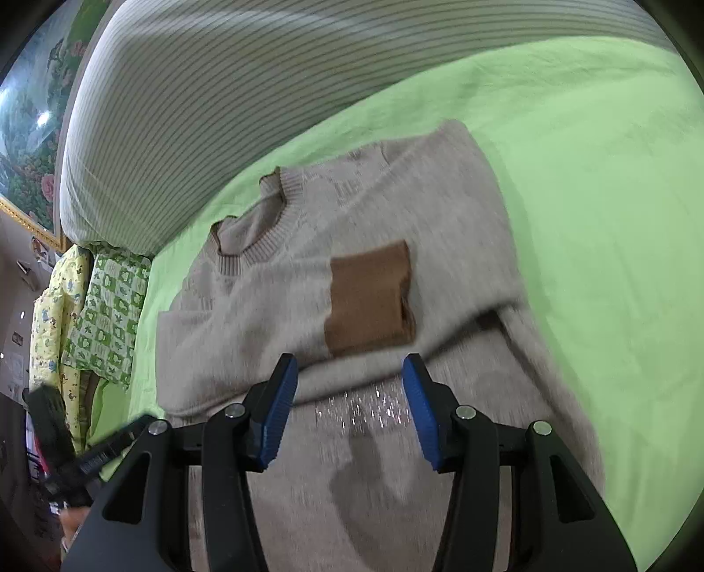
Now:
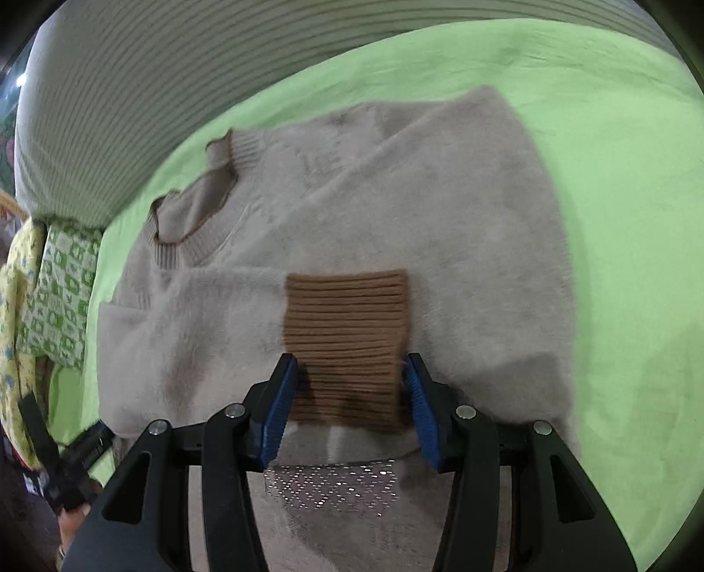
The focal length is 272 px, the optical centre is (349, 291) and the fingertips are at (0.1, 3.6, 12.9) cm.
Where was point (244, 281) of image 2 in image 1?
[301, 267]
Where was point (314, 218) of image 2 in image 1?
[347, 222]
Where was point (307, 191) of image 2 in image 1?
[340, 205]
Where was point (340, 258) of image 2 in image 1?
[365, 243]
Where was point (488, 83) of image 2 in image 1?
[454, 116]
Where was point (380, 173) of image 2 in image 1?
[387, 187]
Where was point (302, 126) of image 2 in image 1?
[331, 162]
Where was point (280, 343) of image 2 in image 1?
[328, 303]
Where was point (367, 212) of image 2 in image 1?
[380, 213]
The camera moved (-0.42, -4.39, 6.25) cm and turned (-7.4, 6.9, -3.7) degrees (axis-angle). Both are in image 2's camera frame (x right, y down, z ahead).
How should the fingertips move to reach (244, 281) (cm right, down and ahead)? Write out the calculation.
In image 1: (301, 267)
Lens distortion: small
Without the rotation = (301, 267) rotated by (7.4, -6.9, 3.7) degrees = (268, 225)
Parallax in y = 225 - 281 = -56 px
Pixels from centre = 225 - 291 = -66 px
Depth = (focal length · move down - pixels from centre · move ahead) / parallax = (272 · (-4.39) - (-66) · 6.25) / (-56) = (-1194.08 - (-412.5)) / (-56) = -781.58 / (-56) = 14.0 cm
Right of the camera ≈ -5.7 cm
Down from the camera ≈ -0.5 cm
Offset = (right, down, depth) - fingertips = (-5.7, -0.5, 14.0) - (0.1, 3.6, 12.9) = (-5.8, -4.1, 1.1) cm
If I closed now, would that point be between the fingertips? no
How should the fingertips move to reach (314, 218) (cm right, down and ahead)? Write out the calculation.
In image 1: (347, 222)
Lens distortion: small
Without the rotation = (347, 222) rotated by (7.4, -6.9, 3.7) degrees = (319, 181)
Parallax in y = 181 - 218 = -37 px
Pixels from centre = 181 - 291 = -110 px
Depth = (focal length · move down - pixels from centre · move ahead) / parallax = (272 · (-4.39) - (-110) · 6.25) / (-37) = (-1194.08 - (-687.5)) / (-37) = -506.58 / (-37) = 13.7 cm
Right of the camera = (x - centre x) · depth / focal length = (314 - 349) · 13.7 / 272 = -1.8 cm
Down from the camera = (y - centre y) · depth / focal length = (218 - 291) · 13.7 / 272 = -3.7 cm
Offset = (right, down, depth) - fingertips = (-1.8, -3.7, 13.7) - (0.1, 3.6, 12.9) = (-1.9, -7.3, 0.8) cm
If I closed now, would that point be between the fingertips? no
